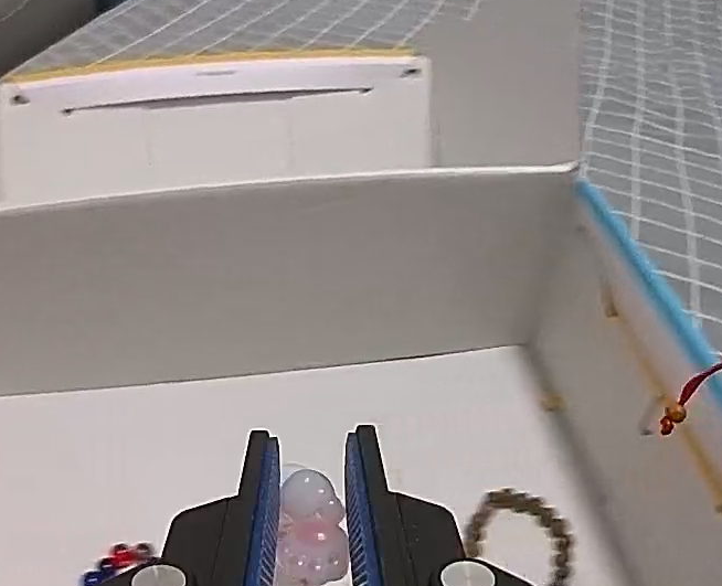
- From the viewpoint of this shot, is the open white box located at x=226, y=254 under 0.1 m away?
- no
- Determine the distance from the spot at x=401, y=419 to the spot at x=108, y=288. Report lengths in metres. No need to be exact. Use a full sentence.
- The straight-line distance between the spot at x=401, y=419 and the spot at x=108, y=288 is 0.16 m.
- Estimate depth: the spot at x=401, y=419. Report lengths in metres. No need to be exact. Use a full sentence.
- Looking through the camera, the spot at x=401, y=419 is about 0.34 m away.
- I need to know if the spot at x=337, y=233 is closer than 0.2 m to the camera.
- no
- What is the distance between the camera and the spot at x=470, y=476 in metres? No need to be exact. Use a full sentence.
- From the lens, the spot at x=470, y=476 is about 0.32 m away.
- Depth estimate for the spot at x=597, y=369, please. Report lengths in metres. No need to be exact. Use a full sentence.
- The depth of the spot at x=597, y=369 is 0.31 m.
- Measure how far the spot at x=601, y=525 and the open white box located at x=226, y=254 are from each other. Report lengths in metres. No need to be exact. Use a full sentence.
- A straight line from the spot at x=601, y=525 to the open white box located at x=226, y=254 would be 0.22 m long.
